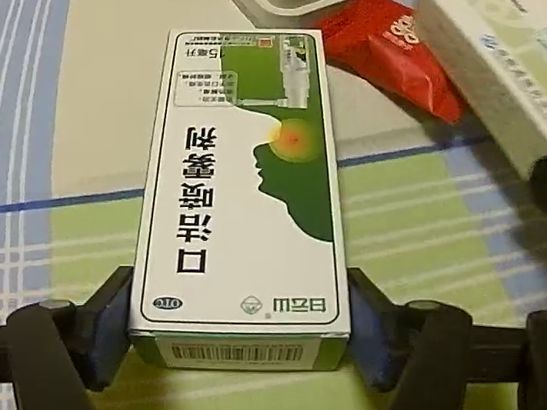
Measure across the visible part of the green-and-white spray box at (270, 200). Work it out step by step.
Physical size ≈ 5.3 cm
Opposite edges: (143, 200), (339, 200)
Size in the image = 339 - 143 = 196 px
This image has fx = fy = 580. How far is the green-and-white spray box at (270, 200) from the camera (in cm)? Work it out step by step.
Depth = focal length * physical size / size in the image = 580 * 5.3 / 196 = 15.7 cm
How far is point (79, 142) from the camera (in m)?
0.211
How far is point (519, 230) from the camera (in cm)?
18.5
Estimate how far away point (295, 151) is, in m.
0.162
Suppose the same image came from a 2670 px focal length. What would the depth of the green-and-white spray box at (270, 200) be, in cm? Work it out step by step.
Depth = focal length * physical size / size in the image = 2670 * 5.3 / 196 = 72.2 cm
